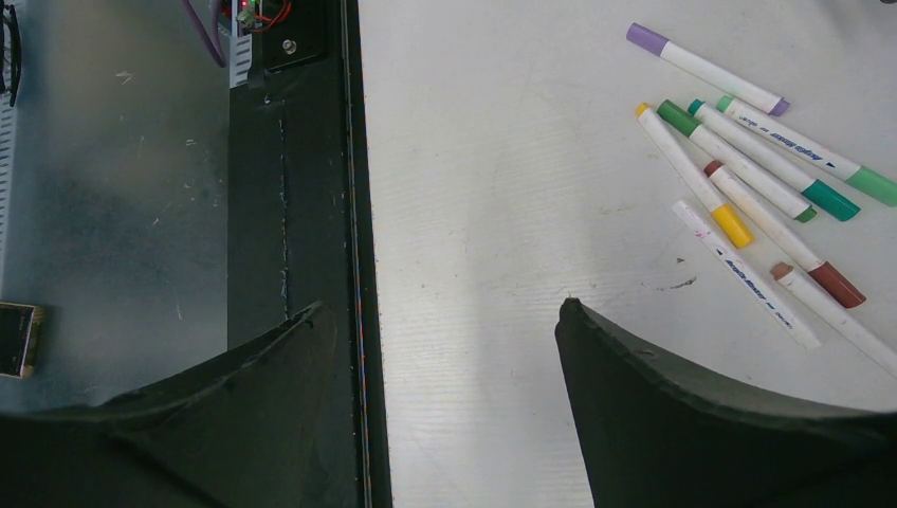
> If a box is put right beside the purple marker near (648, 39) on its left-hand side in the picture, is it horizontally closer to the green marker near (789, 201) than the purple marker near (648, 39) is? Return JSON.
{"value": "no"}
> If the gripper pulled the green marker near (789, 201) sideways toward itself, which way would the green marker near (789, 201) slide, left or right, from the camera's view? Return JSON.
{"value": "left"}
